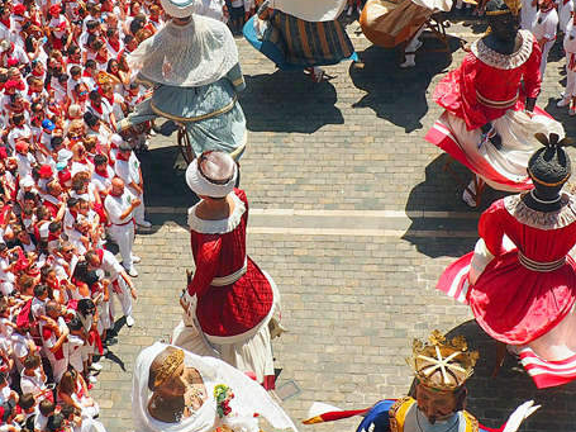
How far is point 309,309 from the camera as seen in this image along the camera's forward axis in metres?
11.0

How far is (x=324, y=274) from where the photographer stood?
11534mm

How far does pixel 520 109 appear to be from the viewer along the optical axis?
11746mm

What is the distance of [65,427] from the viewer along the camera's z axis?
834 cm

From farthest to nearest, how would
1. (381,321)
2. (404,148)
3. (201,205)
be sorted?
(404,148)
(381,321)
(201,205)

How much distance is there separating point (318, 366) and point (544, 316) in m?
2.46

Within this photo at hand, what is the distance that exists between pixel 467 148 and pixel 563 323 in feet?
10.2

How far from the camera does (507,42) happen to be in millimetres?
11260

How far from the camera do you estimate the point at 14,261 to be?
32.9ft

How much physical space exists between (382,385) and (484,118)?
350 cm

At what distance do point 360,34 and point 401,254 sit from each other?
6159 mm

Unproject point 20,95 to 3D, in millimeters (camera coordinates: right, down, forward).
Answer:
(-3423, -1541, 12269)

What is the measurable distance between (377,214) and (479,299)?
10.6 feet

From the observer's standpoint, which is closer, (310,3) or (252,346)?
(252,346)

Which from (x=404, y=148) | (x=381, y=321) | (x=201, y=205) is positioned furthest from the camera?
(x=404, y=148)

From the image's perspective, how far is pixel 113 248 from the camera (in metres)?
11.4

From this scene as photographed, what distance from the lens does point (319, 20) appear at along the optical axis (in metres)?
13.9

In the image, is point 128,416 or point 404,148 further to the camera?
point 404,148

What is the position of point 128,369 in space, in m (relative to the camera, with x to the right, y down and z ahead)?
(-1.72, 1.65, 10.36)

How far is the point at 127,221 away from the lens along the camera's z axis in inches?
440

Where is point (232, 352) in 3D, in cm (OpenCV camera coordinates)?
(-52, 127, 904)

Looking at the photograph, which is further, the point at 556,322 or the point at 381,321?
the point at 381,321

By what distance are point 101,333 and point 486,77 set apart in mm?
5285
